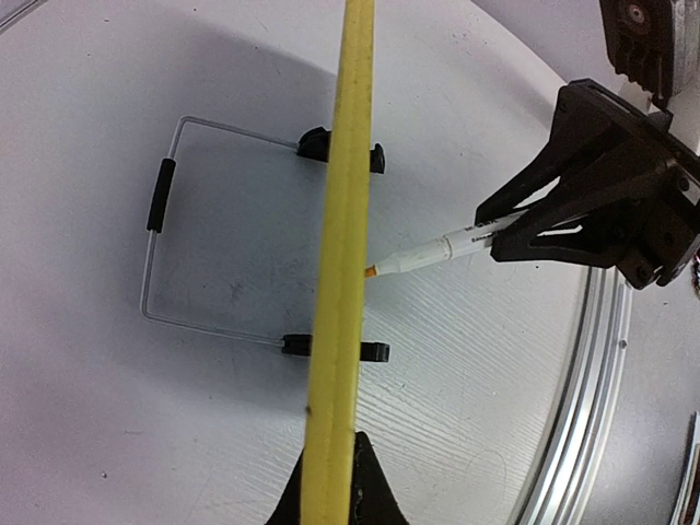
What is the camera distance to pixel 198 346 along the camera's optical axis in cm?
22.9

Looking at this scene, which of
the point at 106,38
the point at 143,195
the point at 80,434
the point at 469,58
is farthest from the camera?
the point at 469,58

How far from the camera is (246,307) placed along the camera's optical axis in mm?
248

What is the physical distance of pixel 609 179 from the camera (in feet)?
0.383

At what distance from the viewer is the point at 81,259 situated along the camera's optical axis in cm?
21.6

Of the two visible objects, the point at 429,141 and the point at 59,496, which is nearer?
the point at 59,496

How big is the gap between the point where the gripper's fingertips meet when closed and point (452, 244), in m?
0.080

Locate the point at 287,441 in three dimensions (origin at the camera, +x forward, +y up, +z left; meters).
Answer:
(0.229, -0.125, 0.036)

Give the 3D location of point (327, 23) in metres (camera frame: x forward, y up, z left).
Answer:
(0.363, 0.261, 0.015)

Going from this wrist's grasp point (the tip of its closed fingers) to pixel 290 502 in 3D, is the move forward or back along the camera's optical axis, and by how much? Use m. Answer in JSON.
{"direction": "back", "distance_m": 0.034}

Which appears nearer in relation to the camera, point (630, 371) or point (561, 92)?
point (561, 92)

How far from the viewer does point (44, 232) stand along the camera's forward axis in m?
0.209

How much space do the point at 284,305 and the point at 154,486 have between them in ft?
0.514

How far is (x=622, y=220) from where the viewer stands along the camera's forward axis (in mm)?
140

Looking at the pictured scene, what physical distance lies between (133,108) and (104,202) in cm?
8.7

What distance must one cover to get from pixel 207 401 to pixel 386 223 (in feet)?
0.639

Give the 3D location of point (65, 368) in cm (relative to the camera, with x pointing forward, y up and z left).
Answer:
(19.2, -7.4, 18.2)

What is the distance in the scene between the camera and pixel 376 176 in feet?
1.036

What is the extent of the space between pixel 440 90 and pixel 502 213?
30.8cm

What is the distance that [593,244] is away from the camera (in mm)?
145

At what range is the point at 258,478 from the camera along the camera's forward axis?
0.215 m

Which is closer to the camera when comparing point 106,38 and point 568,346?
point 106,38

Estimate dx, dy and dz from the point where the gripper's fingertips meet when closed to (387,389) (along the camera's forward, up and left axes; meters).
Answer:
(0.170, -0.048, -0.035)

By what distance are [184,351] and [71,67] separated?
0.906ft

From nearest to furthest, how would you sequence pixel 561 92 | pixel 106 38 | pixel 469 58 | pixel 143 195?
pixel 561 92
pixel 143 195
pixel 106 38
pixel 469 58

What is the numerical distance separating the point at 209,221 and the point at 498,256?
19.7cm

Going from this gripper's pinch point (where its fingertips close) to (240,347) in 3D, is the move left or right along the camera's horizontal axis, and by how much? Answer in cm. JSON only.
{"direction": "left", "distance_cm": 6.8}
